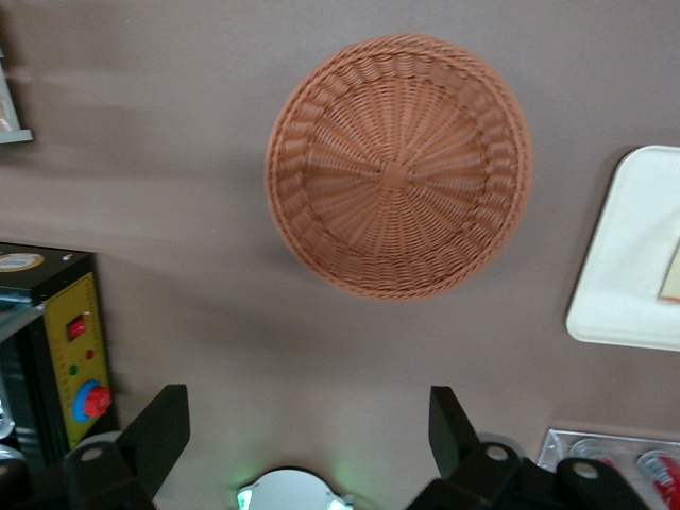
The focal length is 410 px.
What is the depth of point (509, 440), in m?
0.657
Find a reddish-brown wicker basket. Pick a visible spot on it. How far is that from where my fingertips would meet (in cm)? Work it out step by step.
Where the fingertips would meet: pixel (312, 392), depth ~ 16.3 cm
Reddish-brown wicker basket: pixel (400, 158), depth ~ 49.1 cm
Forward = object depth - fingertip depth = 49.1 - 16.3 = 32.8 cm
Right of the fingertips ~ 8.0 cm
Down from the fingertips ~ -17.4 cm
Straight-line distance = sqrt(forward**2 + right**2 + down**2) = sqrt(32.8**2 + 8.0**2 + (-17.4)**2) = 38.0 cm
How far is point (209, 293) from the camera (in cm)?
59.0
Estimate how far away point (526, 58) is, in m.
0.455
